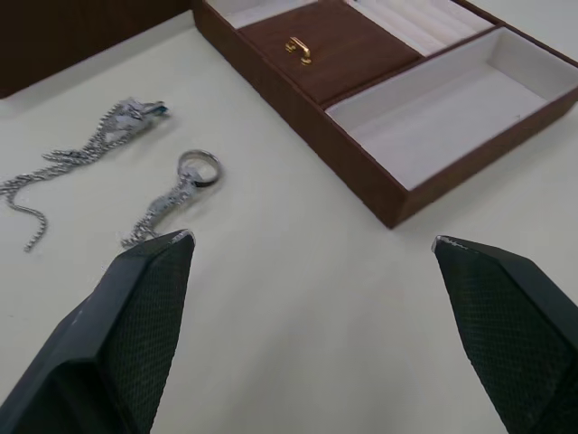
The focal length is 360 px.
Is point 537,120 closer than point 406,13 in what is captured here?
Yes

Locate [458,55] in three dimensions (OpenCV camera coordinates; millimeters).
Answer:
(112, -105, 229)

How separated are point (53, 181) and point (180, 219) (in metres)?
0.07

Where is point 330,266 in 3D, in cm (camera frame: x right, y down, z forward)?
(1.8, 2.3, 15.6)

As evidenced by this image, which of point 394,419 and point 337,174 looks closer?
point 394,419

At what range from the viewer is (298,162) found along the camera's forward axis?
0.19m

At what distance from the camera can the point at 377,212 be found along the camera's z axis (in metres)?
0.17

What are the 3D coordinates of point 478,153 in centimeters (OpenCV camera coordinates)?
(9.1, -3.0, 16.7)

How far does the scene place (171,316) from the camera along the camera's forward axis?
0.08m

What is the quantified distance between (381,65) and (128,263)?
0.725 feet

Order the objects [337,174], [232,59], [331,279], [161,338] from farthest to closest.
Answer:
[232,59] → [337,174] → [331,279] → [161,338]

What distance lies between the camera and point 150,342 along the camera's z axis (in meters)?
0.07

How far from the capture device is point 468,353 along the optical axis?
8.6cm

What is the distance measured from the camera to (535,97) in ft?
0.73

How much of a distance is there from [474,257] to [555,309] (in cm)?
2.2

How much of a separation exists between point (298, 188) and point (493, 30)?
0.18 m

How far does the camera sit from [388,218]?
0.17 metres

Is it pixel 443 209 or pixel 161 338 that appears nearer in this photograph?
pixel 161 338

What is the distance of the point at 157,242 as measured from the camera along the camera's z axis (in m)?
0.09

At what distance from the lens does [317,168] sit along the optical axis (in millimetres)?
188

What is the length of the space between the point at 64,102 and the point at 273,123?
12.9 centimetres

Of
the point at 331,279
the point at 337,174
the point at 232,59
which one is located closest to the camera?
the point at 331,279

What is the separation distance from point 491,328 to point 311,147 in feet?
0.46
